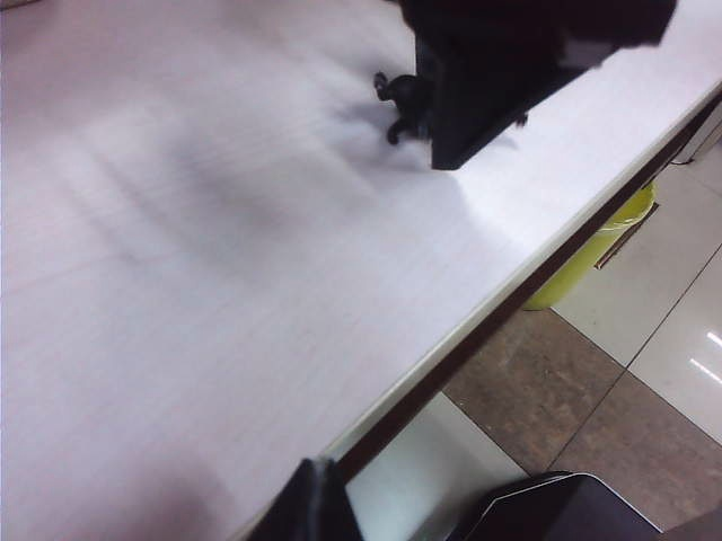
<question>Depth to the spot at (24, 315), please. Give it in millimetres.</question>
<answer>151 mm</answer>
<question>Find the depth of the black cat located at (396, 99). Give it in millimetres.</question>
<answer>203 mm</answer>
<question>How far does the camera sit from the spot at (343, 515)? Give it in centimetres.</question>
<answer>8.0 cm</answer>
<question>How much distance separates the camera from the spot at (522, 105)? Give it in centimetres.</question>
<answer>15.2 cm</answer>
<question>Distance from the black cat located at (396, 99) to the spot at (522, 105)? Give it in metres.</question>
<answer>0.065 m</answer>
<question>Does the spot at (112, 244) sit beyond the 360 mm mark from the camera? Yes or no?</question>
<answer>no</answer>
